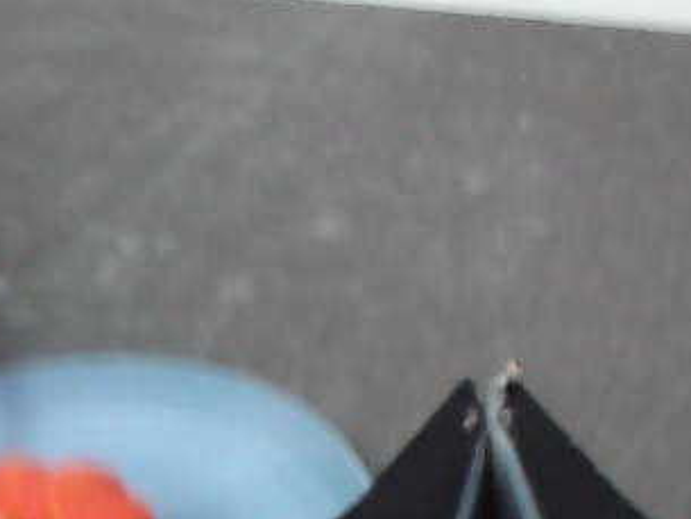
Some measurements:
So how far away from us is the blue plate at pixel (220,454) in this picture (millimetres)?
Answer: Maybe 363 millimetres.
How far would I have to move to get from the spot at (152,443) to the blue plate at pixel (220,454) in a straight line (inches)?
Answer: Approximately 1.0 inches.
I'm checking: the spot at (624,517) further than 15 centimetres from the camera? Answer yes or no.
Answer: No
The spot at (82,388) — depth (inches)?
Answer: The spot at (82,388) sits about 14.8 inches away.
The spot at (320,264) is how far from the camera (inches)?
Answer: Roughly 18.7 inches from the viewpoint.
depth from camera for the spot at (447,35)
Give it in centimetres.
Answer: 72.3 centimetres or so.
